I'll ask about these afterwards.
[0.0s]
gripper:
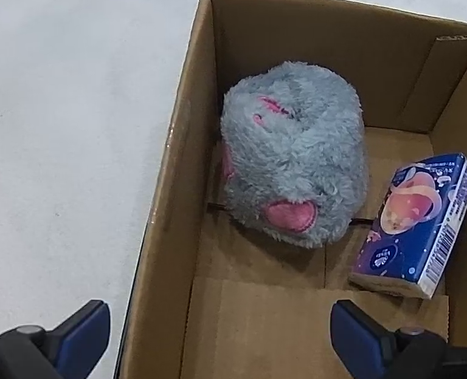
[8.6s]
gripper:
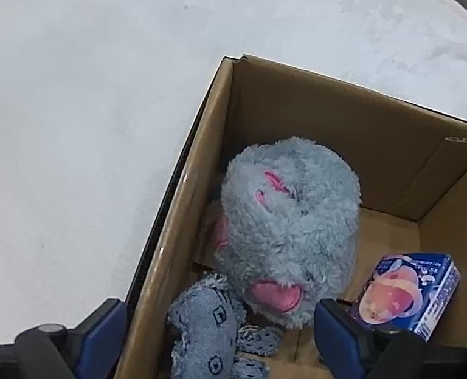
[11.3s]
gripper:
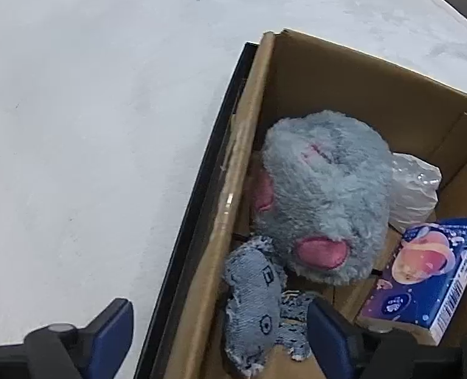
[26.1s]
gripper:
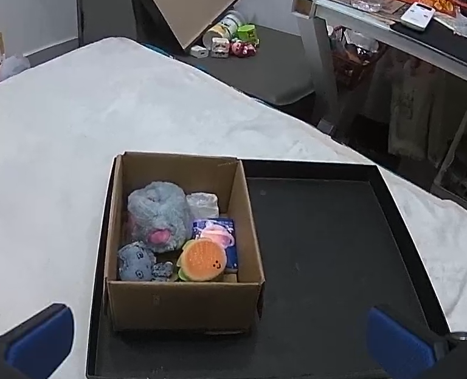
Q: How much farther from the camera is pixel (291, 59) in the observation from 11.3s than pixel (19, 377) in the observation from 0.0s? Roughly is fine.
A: 17 centimeters.
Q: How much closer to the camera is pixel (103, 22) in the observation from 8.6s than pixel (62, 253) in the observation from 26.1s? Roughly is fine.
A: 14 centimeters.
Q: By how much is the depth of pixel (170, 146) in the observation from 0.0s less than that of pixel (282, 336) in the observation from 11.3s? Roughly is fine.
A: 5 centimeters.
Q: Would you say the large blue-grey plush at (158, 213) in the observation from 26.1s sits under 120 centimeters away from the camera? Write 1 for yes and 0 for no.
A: 1
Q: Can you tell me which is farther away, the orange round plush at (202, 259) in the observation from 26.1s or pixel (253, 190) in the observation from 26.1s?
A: Pixel (253, 190) in the observation from 26.1s.
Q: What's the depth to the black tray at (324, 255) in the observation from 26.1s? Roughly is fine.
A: 59 centimeters.
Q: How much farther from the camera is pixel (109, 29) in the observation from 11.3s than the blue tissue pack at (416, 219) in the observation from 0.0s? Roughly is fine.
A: 19 centimeters.
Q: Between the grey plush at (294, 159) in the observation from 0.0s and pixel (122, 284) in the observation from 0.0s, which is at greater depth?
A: Pixel (122, 284) in the observation from 0.0s.
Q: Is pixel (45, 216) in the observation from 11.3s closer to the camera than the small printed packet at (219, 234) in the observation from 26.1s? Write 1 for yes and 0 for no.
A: 1
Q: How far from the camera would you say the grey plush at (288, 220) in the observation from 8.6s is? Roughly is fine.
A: 21 centimeters.
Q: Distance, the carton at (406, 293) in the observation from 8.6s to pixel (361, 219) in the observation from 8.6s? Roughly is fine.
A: 8 centimeters.
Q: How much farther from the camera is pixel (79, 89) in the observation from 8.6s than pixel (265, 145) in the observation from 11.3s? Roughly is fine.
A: 12 centimeters.
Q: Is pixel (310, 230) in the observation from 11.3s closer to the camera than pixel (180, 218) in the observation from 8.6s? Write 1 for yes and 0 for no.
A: 0
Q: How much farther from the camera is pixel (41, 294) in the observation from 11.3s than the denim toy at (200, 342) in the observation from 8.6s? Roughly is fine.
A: 4 centimeters.
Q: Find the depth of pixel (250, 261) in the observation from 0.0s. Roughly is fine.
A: 25 centimeters.
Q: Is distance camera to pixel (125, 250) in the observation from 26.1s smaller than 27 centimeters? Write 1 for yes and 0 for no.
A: 0
